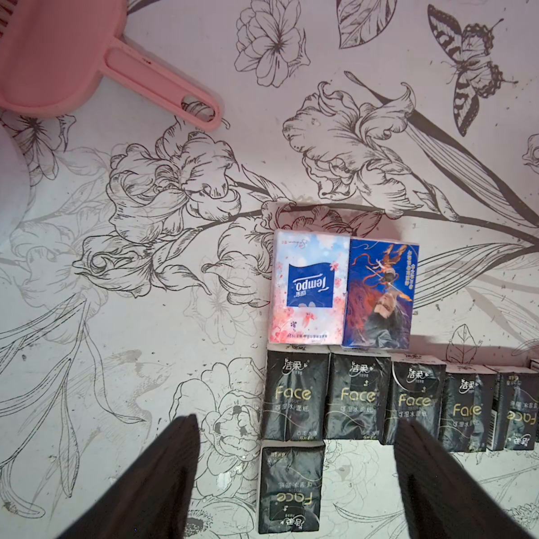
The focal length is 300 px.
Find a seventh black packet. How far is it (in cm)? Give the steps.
Pixel: (289, 486)
Opposite edges: (259, 485), (321, 489)
Apparent size = √((321 - 259)² + (489 - 485)²) = 62 px
Actual size ≈ 4.6 cm
Depth = focal length · actual size / apparent size = 300 · 4.6 / 62 = 22.3 cm
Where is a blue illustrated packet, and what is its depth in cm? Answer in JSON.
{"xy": [381, 295], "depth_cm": 21.9}
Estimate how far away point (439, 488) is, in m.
0.069
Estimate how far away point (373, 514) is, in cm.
26.2
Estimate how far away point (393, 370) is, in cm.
23.0
